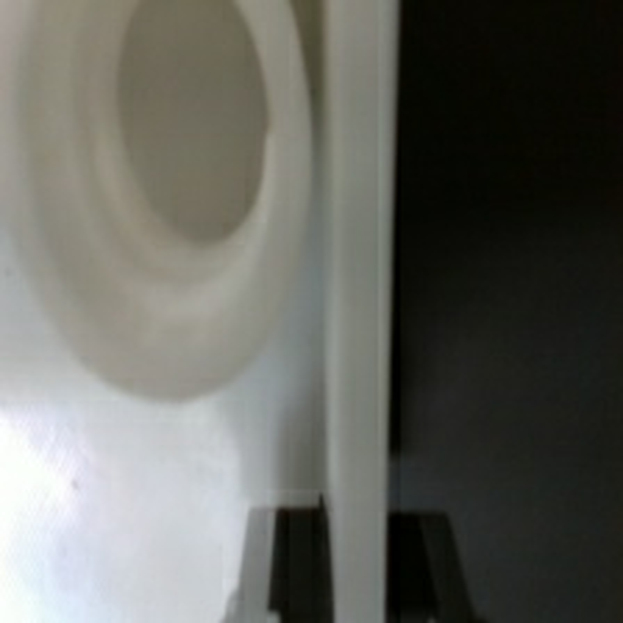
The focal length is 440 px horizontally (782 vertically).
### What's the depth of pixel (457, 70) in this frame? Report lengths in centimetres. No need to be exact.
10

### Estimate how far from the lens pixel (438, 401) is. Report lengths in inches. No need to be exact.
4

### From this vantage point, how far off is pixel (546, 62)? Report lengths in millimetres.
100

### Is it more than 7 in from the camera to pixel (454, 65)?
no

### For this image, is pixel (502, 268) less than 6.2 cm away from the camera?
no

